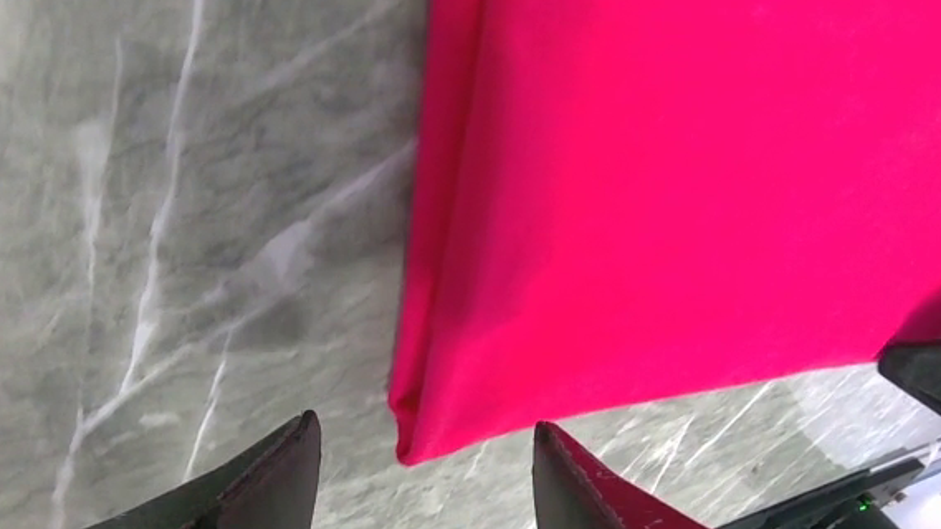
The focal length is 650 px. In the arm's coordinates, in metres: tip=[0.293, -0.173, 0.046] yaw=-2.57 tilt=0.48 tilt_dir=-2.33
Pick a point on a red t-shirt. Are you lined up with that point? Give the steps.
Red t-shirt: at (685, 185)
Where the gripper would land: (367, 333)
Gap right in the picture ≈ 0.087 m
Gap up in the picture ≈ 0.031 m
Picture right, in the arm's axes = (cos(yaw), sin(yaw)) = (cos(-2.57), sin(-2.57)) = (-0.841, -0.541)
Picture up, in the arm's axes = (-sin(yaw), cos(yaw)) = (0.541, -0.841)
Move = gap right × picture right + gap up × picture up = 0.087 × (-0.841, -0.541) + 0.031 × (0.541, -0.841) = (-0.056, -0.073) m
New position = tip + move = (0.293, -0.173) + (-0.056, -0.073) = (0.237, -0.246) m
Length of the move = √((-0.056)² + (-0.073)²) = 0.092 m
Lined up (within 0.02 m)? 0.092 ≥ 0.02, so no
